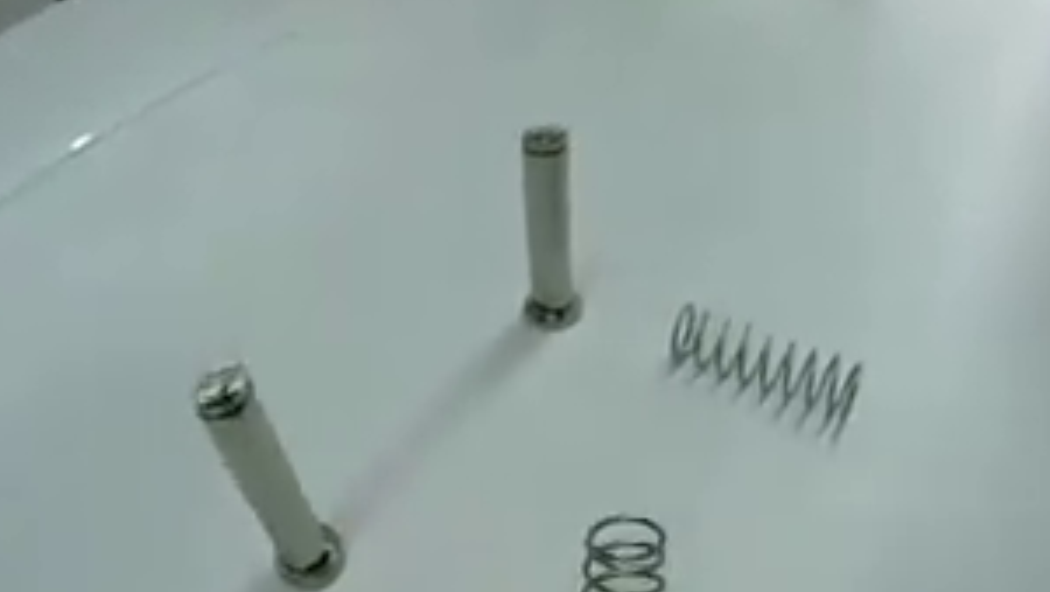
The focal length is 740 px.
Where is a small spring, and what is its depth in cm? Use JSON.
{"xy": [792, 376], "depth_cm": 20.0}
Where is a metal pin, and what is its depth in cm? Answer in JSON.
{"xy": [309, 551], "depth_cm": 14.7}
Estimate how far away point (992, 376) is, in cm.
20.3
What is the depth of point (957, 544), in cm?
16.3
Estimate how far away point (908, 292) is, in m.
0.229
